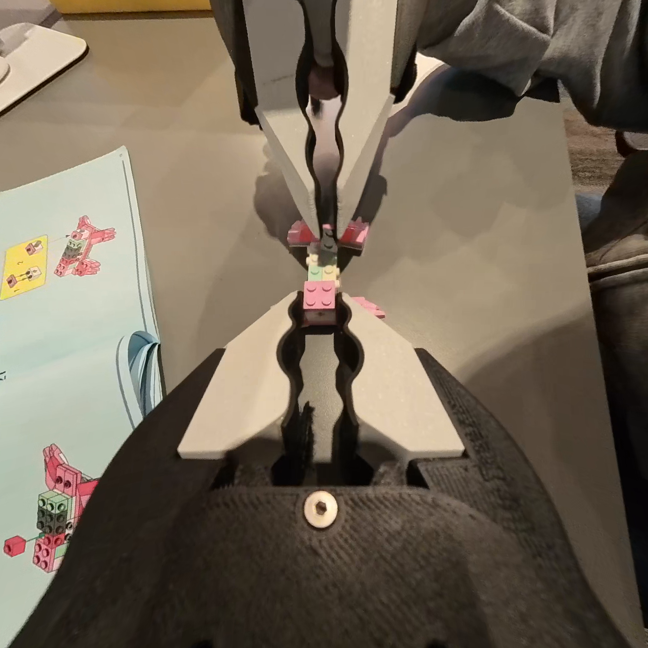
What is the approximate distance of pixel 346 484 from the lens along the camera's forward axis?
132mm

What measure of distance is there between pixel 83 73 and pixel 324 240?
37.7 cm

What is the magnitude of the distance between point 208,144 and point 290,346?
0.750 feet

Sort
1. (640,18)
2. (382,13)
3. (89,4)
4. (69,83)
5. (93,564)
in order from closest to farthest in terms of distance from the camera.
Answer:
(93,564)
(382,13)
(640,18)
(69,83)
(89,4)

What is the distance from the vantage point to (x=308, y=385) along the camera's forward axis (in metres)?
0.15

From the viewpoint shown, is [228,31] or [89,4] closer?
[228,31]

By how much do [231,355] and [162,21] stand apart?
1.550 ft

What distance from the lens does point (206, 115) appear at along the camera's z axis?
0.25 meters

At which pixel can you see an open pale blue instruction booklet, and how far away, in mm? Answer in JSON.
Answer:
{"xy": [70, 315], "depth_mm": 180}

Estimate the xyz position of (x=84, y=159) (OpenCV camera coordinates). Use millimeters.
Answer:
(-214, -147, 243)

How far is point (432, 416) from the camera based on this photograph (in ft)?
0.24

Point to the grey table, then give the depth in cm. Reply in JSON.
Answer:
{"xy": [456, 280], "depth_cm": 16.7}

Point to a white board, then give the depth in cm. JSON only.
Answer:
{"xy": [35, 63], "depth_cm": 31.0}

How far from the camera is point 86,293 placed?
185 millimetres

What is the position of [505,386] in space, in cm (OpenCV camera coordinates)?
(9.5, 3.3, 14.2)

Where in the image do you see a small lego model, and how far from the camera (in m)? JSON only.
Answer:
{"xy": [322, 273], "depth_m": 0.154}

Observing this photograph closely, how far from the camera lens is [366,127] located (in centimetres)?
12.2

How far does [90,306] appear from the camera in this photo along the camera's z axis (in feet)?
0.59

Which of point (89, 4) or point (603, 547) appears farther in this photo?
point (89, 4)

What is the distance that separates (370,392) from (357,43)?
141 mm

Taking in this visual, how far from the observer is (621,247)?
0.16m
